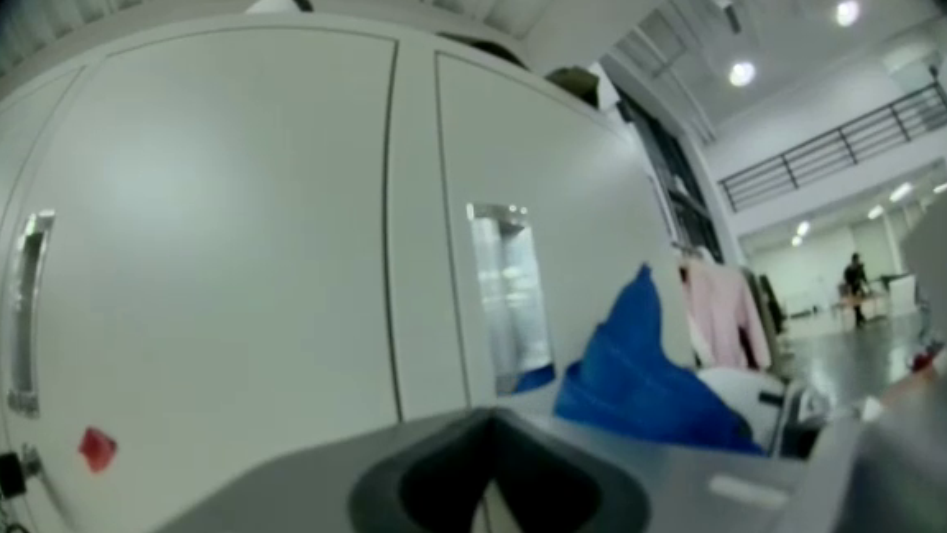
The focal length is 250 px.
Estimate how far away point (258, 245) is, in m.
0.081
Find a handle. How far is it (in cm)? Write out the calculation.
Position in the image: (502, 291)
Edge pixels: (496, 204), (526, 385)
Size in the image = sqrt((526 - 496)**2 + (385 - 204)**2) = 183 px
Physical size ~ 10.6 cm
Depth = focal length * physical size / size in the image = 250 * 10.6 / 183 = 14.5 cm
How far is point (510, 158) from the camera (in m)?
0.161
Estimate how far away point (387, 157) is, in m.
0.117
